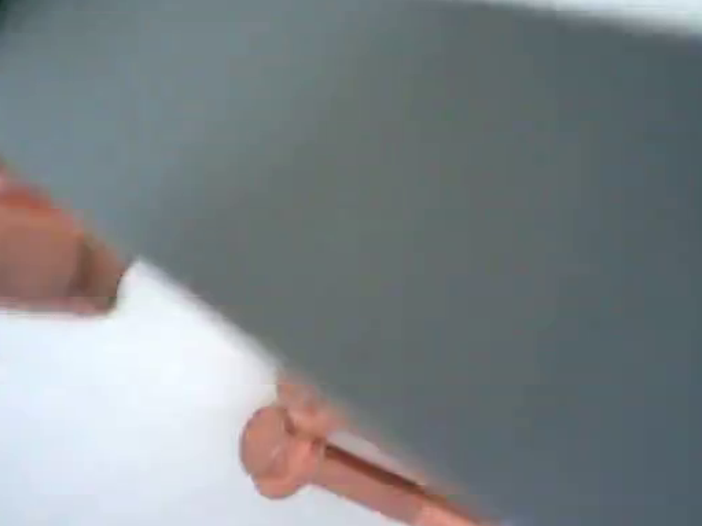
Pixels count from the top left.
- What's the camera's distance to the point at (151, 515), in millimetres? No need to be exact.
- Looks like 208 millimeters.
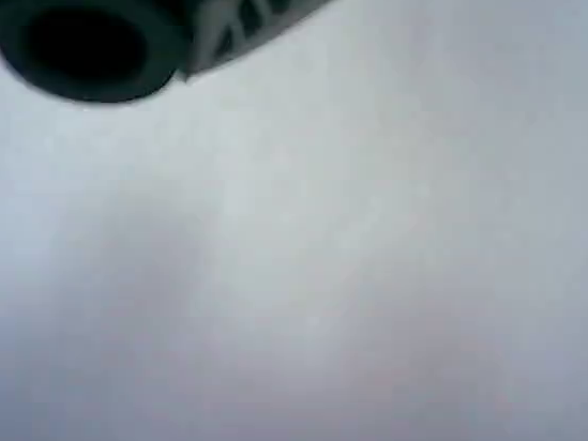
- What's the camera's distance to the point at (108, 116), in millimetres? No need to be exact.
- Looks like 168 millimeters.
